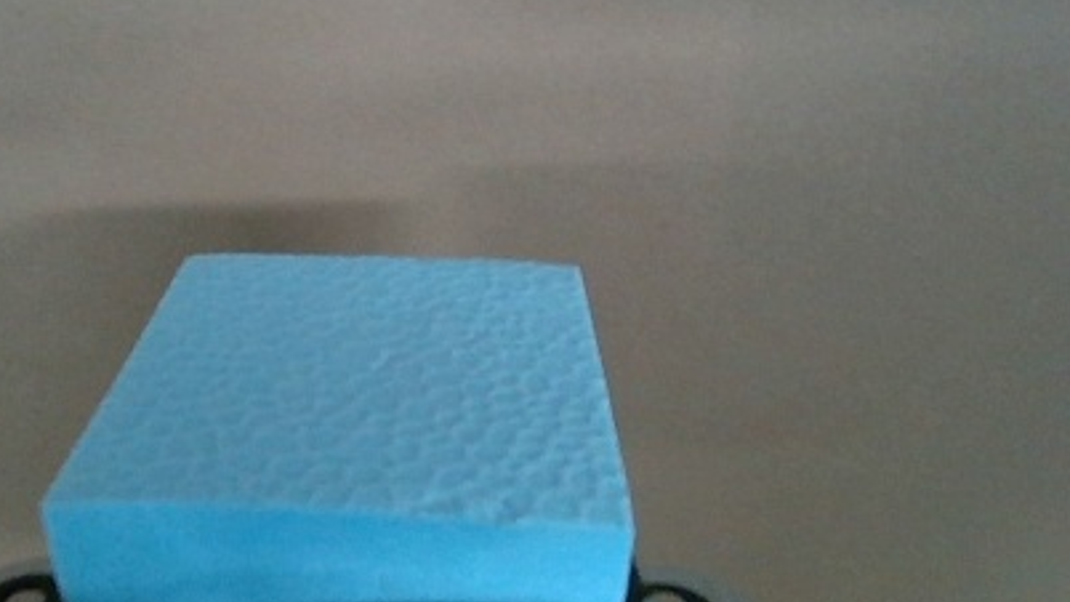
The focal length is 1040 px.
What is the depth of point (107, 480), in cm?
10.5
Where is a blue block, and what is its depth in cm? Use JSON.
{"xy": [328, 435], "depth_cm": 11.4}
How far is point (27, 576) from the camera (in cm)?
12.0
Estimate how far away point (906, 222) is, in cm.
21.3
